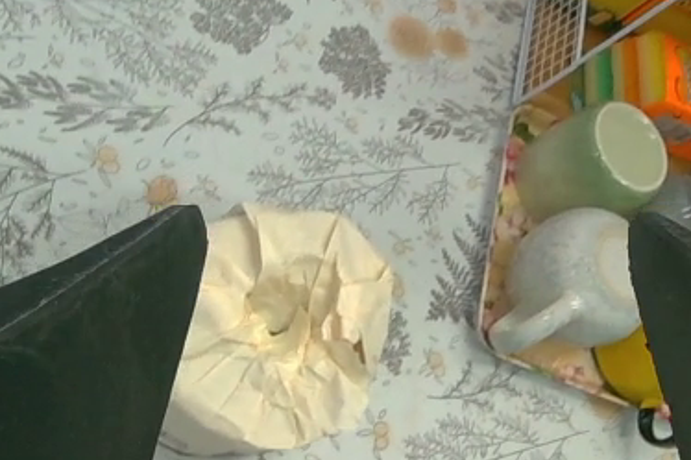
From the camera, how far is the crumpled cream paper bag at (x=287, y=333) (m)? Looks like 0.336 m.
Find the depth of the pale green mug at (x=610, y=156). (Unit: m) Close to 0.518 m.
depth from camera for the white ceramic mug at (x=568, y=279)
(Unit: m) It's about 0.474 m away.
